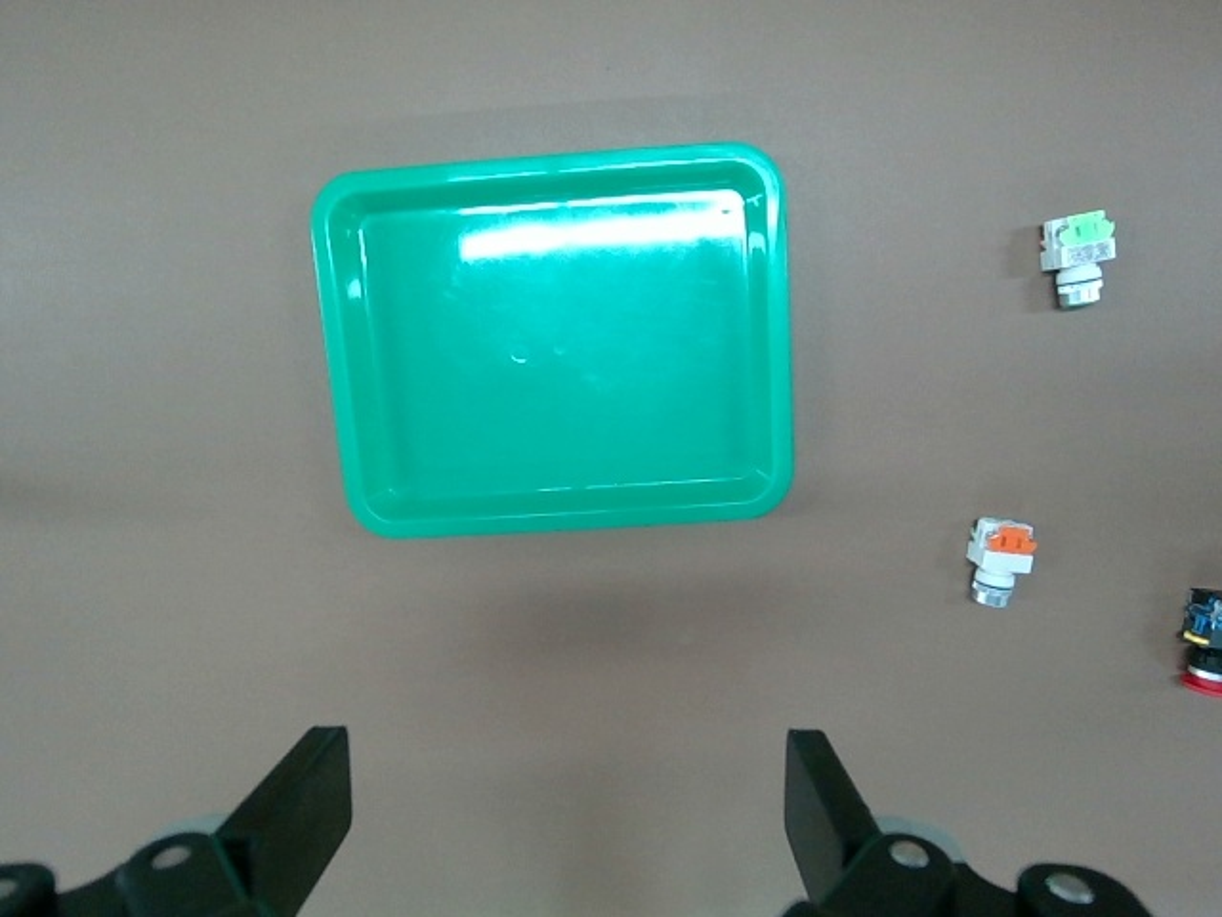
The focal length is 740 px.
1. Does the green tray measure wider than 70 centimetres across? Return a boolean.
false
